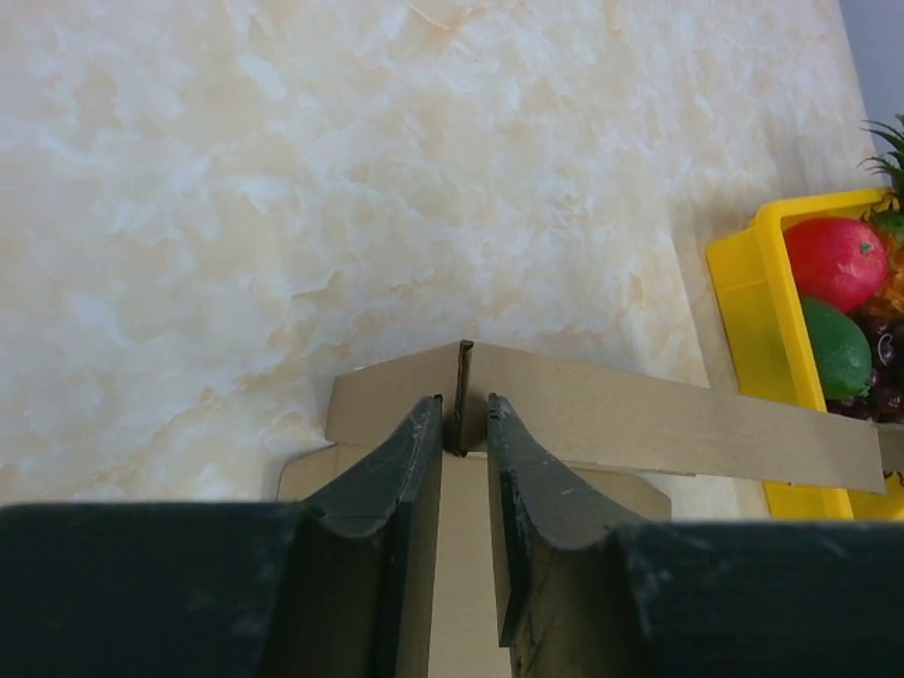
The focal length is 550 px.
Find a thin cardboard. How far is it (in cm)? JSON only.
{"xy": [603, 417], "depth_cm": 16.7}
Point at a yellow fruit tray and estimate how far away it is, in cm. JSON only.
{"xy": [773, 360], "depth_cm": 38.5}
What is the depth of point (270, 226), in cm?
25.6
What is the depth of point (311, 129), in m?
0.272
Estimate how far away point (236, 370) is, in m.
0.240
